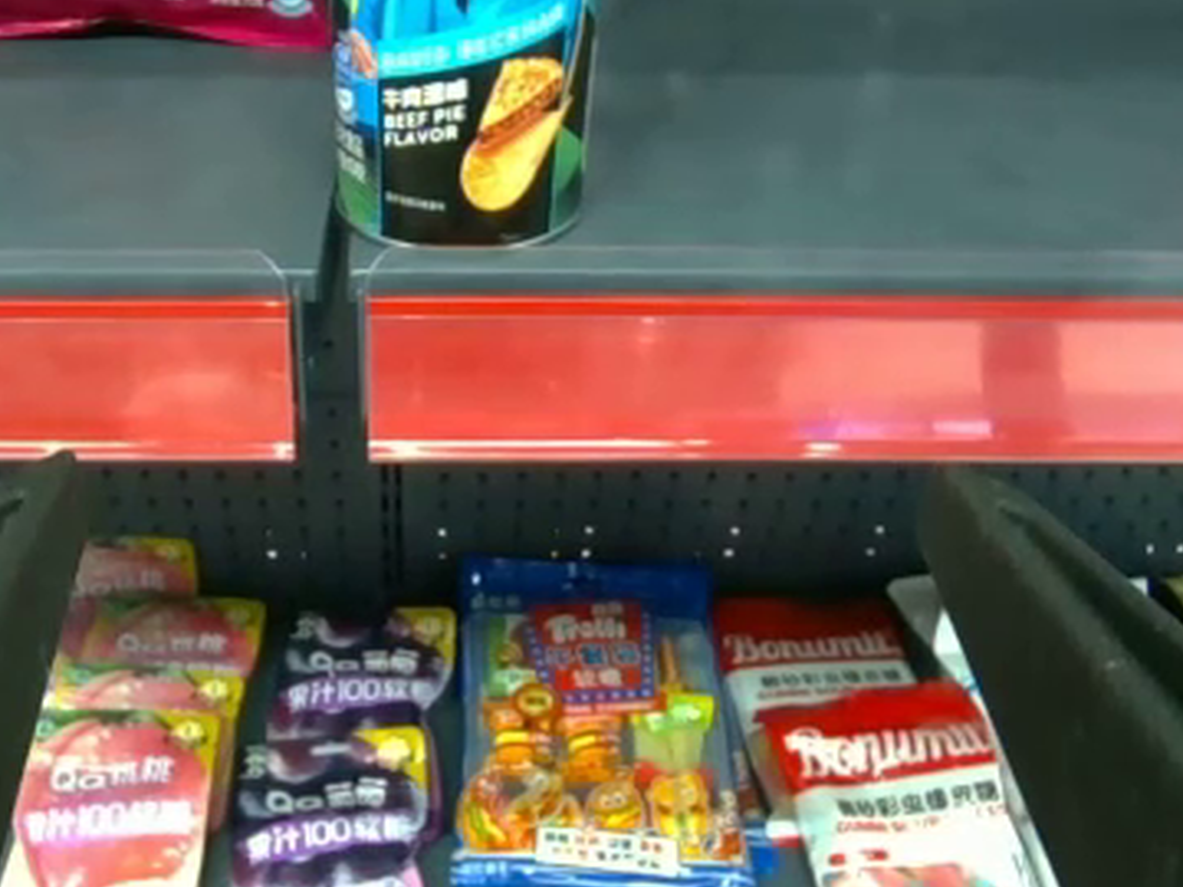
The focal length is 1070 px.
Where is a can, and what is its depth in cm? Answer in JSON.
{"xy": [464, 11], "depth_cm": 23.0}
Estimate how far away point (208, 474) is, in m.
0.669
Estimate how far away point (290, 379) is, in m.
0.258
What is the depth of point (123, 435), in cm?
26.3
